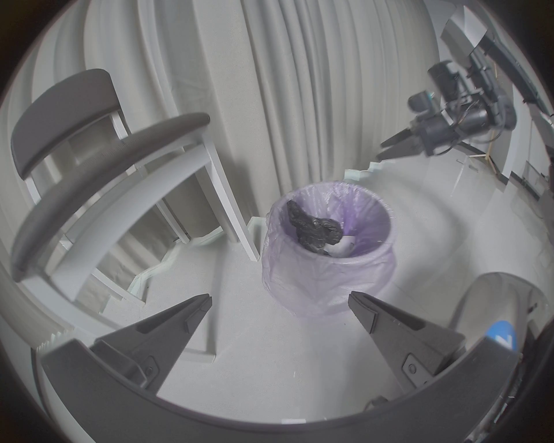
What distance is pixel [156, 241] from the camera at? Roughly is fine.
519 millimetres
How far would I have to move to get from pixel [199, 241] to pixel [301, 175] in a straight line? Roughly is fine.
526 millimetres
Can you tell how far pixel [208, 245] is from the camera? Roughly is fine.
604 millimetres
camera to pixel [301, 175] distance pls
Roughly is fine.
575 millimetres
